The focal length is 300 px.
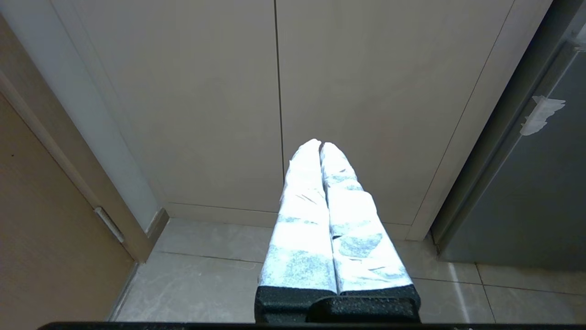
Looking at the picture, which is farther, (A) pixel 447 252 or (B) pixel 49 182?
(A) pixel 447 252

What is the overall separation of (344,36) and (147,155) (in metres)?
0.752

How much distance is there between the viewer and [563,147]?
66.5cm

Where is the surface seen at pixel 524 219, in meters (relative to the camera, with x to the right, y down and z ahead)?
(0.665, 0.144, 0.848)

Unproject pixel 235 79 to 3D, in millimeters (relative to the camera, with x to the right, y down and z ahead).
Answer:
(-150, -232, 764)

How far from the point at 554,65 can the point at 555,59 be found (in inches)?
0.56

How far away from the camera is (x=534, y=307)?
3.126ft

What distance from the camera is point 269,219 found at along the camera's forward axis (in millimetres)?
1174

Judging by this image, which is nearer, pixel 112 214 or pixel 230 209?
pixel 112 214

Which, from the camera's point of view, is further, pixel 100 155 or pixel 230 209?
pixel 230 209

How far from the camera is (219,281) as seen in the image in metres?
1.073

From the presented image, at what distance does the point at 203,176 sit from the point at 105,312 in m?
0.540

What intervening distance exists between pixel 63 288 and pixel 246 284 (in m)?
0.535

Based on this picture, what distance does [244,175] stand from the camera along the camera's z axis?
1020 millimetres

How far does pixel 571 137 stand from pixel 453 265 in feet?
1.954

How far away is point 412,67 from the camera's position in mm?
678

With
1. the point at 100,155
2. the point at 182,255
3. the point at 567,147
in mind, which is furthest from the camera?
the point at 182,255

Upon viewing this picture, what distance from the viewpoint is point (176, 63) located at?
0.755 metres

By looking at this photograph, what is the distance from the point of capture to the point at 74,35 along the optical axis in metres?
0.731

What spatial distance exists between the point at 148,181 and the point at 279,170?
1.723 feet

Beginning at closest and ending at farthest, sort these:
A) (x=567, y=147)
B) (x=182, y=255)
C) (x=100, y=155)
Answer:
(x=567, y=147), (x=100, y=155), (x=182, y=255)

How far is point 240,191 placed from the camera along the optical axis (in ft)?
3.556

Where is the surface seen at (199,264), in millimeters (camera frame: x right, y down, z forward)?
(-358, 360, 1123)
